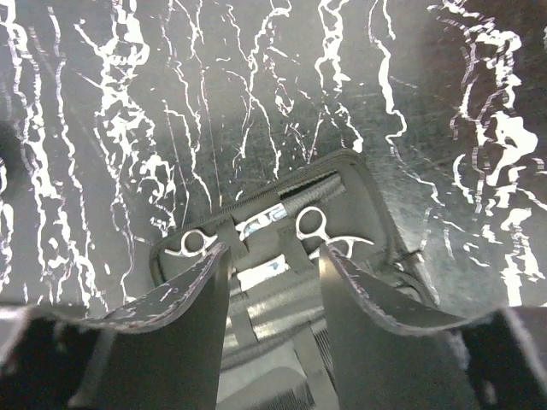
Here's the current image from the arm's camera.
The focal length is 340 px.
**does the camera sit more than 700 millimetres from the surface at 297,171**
No.

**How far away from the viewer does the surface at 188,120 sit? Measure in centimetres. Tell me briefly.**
The surface at 188,120 appears at a camera distance of 31.9 centimetres.

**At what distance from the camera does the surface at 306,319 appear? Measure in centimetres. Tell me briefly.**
The range from the camera to the surface at 306,319 is 28.8 centimetres.

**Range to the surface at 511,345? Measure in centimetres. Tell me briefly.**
Seen from the camera, the surface at 511,345 lies at a depth of 3.3 centimetres.

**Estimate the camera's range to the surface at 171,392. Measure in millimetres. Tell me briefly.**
Measured from the camera, the surface at 171,392 is 69 millimetres away.

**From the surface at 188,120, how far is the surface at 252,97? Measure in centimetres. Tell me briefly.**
The 3D distance between the surface at 188,120 and the surface at 252,97 comes to 6.6 centimetres.

